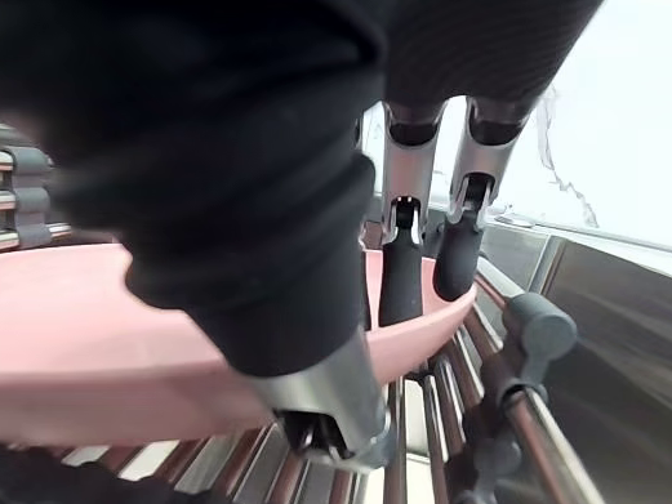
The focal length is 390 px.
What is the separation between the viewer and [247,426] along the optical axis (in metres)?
0.072

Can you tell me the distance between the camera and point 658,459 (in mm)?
135

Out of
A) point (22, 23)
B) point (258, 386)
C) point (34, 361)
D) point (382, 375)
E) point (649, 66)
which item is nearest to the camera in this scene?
point (22, 23)

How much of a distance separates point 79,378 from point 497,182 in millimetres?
122

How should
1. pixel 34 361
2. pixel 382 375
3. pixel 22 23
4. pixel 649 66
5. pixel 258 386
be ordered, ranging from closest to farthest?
1. pixel 22 23
2. pixel 258 386
3. pixel 382 375
4. pixel 34 361
5. pixel 649 66

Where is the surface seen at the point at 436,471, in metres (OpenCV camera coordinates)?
(0.028, 0.060, 0.102)

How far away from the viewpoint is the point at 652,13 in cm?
36.2

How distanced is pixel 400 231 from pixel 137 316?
0.119 meters

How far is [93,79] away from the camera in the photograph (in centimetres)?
4.0

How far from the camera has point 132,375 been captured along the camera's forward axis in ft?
0.217

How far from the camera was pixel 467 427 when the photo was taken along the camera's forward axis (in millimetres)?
96

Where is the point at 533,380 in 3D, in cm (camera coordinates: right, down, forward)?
(4.6, 3.0, 8.8)

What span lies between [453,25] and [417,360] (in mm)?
75

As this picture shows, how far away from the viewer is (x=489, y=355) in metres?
0.100

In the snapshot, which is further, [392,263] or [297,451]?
[392,263]

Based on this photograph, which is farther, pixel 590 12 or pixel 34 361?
pixel 34 361

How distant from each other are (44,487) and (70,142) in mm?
72

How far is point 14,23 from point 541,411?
10.0cm

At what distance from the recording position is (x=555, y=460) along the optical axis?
0.215 feet

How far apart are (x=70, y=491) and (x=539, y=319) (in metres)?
0.106

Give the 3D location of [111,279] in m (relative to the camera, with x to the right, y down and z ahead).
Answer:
(-0.108, 0.013, 0.190)

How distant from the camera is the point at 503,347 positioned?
0.316 ft

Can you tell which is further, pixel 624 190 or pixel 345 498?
pixel 624 190
